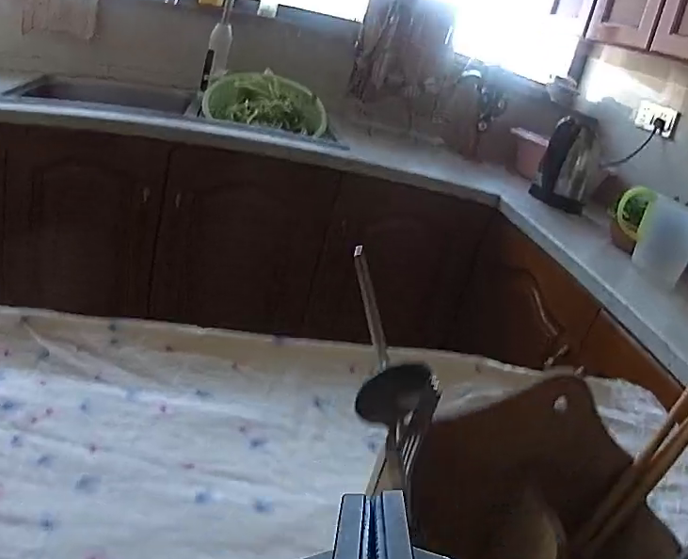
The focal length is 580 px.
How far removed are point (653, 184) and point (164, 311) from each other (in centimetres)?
135.9

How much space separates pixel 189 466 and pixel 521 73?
1.885 meters

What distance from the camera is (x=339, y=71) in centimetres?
161.4

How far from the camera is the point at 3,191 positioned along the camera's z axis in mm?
1070

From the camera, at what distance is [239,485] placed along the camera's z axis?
1.237ft

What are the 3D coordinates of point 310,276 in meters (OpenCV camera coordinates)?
(-0.076, -0.008, 1.301)

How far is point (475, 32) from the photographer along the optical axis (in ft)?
5.971

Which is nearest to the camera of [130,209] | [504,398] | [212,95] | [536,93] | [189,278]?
[504,398]

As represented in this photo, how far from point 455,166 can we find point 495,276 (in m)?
0.345

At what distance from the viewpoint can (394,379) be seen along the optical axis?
0.223m

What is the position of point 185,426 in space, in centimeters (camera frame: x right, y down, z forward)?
(-12.0, 10.8, 41.5)

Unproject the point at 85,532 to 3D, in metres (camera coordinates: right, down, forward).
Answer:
(-0.160, 0.148, 0.304)

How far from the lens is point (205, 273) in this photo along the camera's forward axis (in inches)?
49.27

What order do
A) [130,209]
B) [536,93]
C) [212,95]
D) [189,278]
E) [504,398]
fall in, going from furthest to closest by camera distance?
[536,93] → [212,95] → [189,278] → [130,209] → [504,398]

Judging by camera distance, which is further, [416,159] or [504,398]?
[416,159]

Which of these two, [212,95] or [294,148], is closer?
[294,148]

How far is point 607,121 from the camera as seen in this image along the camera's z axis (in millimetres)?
1766

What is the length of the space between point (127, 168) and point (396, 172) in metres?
0.560

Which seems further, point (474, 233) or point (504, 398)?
point (474, 233)

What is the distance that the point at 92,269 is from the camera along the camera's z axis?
3.906 ft

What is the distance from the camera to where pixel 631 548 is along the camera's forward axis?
0.810 feet

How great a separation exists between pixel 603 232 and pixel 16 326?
47.53 inches

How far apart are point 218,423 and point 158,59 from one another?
137.6cm
